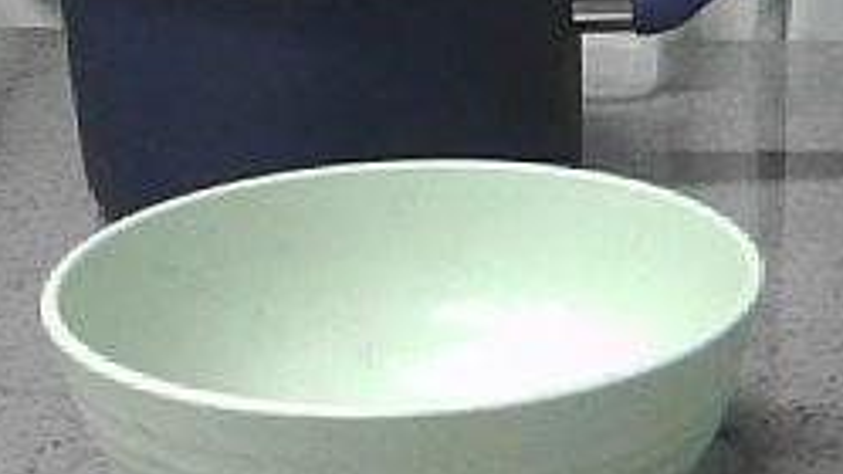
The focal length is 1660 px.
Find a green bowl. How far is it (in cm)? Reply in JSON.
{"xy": [401, 377], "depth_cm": 37.7}
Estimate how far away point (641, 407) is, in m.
0.28
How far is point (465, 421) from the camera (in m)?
0.26
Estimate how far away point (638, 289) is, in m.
0.36
